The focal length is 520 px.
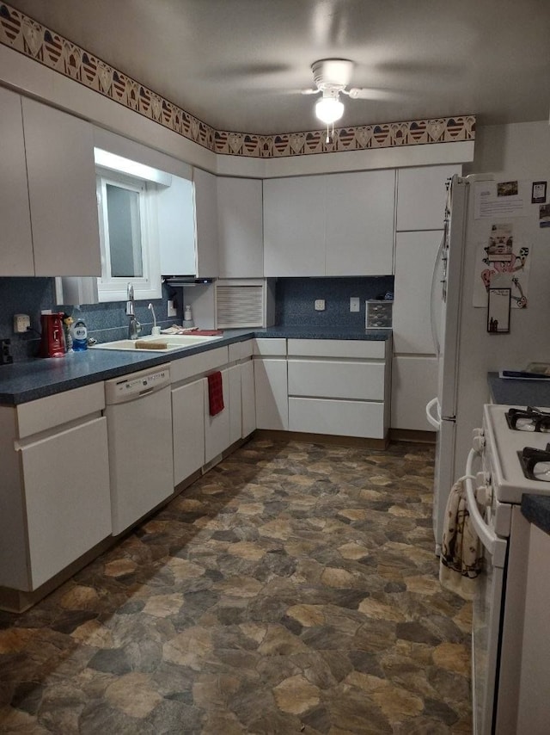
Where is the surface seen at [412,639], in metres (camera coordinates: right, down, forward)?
(0.51, 1.00, 1.91)

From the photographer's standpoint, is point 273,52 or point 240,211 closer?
point 273,52

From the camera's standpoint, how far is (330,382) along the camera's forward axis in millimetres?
4051

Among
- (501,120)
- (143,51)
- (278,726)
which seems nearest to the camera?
(278,726)

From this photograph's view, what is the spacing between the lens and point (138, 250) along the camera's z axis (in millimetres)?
3867

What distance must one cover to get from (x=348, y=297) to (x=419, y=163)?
120 cm

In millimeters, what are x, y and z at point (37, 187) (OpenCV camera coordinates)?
(-1071, -812, 2336)

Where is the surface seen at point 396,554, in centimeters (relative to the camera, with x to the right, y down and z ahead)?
(59, 90, 250)

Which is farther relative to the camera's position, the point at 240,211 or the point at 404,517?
the point at 240,211

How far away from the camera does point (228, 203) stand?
423 cm

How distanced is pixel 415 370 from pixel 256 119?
2231 millimetres

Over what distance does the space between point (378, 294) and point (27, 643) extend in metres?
3.49

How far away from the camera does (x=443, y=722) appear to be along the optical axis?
5.08ft

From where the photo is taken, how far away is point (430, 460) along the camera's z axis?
382 centimetres

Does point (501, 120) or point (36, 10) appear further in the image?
point (501, 120)

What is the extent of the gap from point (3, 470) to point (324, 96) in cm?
269

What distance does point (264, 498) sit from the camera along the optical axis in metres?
3.16

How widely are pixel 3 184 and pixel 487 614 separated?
2317 millimetres

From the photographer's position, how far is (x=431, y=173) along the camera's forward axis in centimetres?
387

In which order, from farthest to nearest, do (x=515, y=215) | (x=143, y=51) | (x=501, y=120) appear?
(x=501, y=120) > (x=143, y=51) > (x=515, y=215)

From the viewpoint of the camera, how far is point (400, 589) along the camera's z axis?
2.22m

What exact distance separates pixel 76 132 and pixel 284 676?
254 centimetres

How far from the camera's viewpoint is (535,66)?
2.81m
